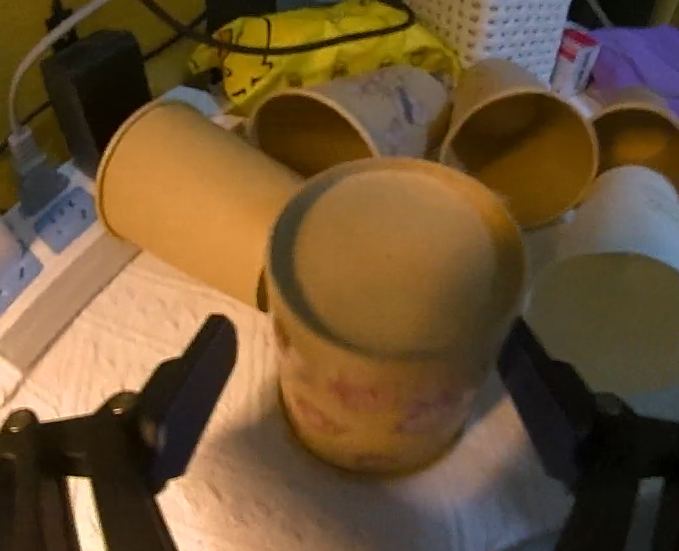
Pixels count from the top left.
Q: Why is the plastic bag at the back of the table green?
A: The plastic bag at the back is not green; it is yellow.
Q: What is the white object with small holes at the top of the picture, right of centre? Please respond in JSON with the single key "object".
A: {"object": "woven-style plastic basket"}
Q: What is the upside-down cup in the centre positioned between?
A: The two black gripper fingers.
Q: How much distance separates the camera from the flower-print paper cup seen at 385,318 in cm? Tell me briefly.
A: Roughly 7.2 centimeters from the viewpoint.
